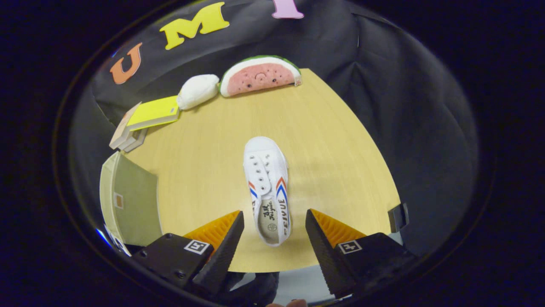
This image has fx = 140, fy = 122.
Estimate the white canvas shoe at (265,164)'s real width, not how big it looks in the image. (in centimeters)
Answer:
6.3 cm
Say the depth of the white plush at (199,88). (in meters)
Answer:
0.382 m
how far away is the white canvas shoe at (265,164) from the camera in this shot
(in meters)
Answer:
0.251 m
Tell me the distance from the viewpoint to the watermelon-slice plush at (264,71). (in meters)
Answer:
0.372 m
